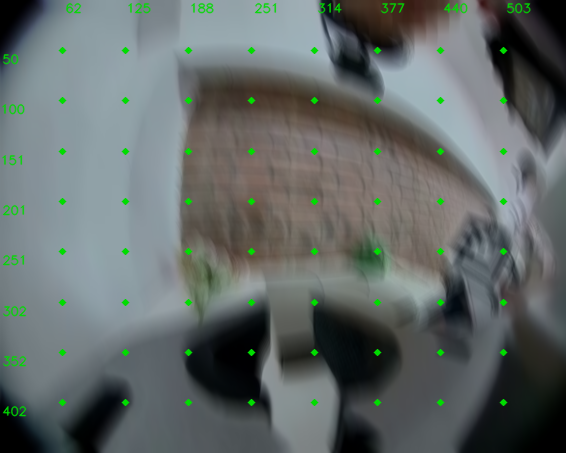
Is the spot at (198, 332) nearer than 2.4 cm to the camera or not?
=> nope
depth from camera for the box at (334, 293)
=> 24 cm
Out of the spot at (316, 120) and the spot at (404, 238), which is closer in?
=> the spot at (316, 120)
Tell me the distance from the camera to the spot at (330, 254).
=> 53 cm
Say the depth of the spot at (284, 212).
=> 49 cm
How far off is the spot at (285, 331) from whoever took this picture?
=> 16 cm
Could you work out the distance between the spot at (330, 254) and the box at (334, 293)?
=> 30 cm
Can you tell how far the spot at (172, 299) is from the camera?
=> 27 cm
